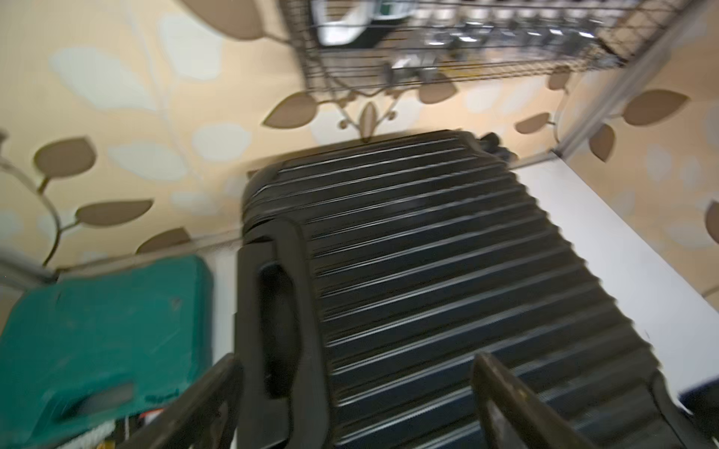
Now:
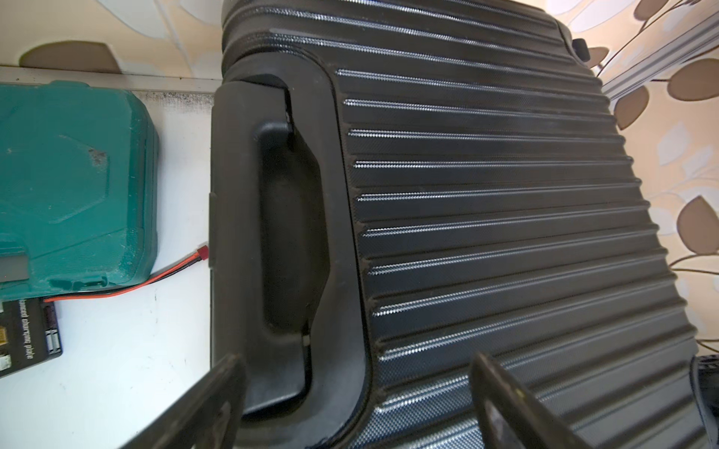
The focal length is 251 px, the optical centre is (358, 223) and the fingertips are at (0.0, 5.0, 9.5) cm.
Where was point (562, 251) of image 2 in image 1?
[485, 302]
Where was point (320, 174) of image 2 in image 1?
[294, 287]
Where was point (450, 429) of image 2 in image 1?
out of view
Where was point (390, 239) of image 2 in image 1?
[343, 320]
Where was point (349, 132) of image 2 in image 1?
[312, 256]
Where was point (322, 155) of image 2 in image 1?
[291, 273]
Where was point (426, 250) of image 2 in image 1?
[369, 322]
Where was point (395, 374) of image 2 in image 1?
[349, 416]
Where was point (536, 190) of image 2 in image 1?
[459, 257]
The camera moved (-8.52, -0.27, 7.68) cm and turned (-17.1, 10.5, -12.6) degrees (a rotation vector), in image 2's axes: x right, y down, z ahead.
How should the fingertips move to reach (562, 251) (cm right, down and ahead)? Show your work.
Match in image 1: (485, 302)
Lens distortion: small
Without the rotation = (485, 302) rotated by (17.1, -10.5, 12.6) degrees = (417, 240)
Disparity in x = 417 - 562 = -145 px
Pixels from centre = 417 - 358 = 59 px
Depth = (focal length × move right - pixels from centre × move ahead) / disparity = (251 × (-8.52) - 59 × 7.68) / (-145) = (-2138.52 - 453.12) / (-145) = -2591.64 / (-145) = 17.9 cm
Right of the camera = (x - centre x) × depth / focal length = (562 - 358) × 17.9 / 251 = 14.5 cm
Down from the camera = (y - centre y) × depth / focal length = (251 - 223) × 17.9 / 251 = 2.0 cm
From the fingertips = (right, down, depth) - fingertips = (14.5, 2.0, 17.9) - (0.0, 5.0, 9.5) = (14.5, -3.0, 8.4) cm
Between the fingers? no
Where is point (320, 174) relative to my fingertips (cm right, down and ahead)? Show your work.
Match in image 1: (294, 287)
Lens distortion: small
Without the rotation = (294, 287) rotated by (17.1, -10.5, 12.6) degrees = (239, 192)
Disparity in x = 239 - 320 = -81 px
Pixels from centre = 239 - 358 = -119 px
Depth = (focal length × move right - pixels from centre × move ahead) / disparity = (251 × (-8.52) - (-119) × 7.68) / (-81) = (-2138.52 - (-913.92)) / (-81) = -1224.6 / (-81) = 15.1 cm
Right of the camera ≈ -2.3 cm
Down from the camera ≈ -2.8 cm
From the fingertips = (right, down, depth) - fingertips = (-2.3, -2.8, 15.1) - (0.0, 5.0, 9.5) = (-2.3, -7.8, 5.6) cm
Between the fingers? no
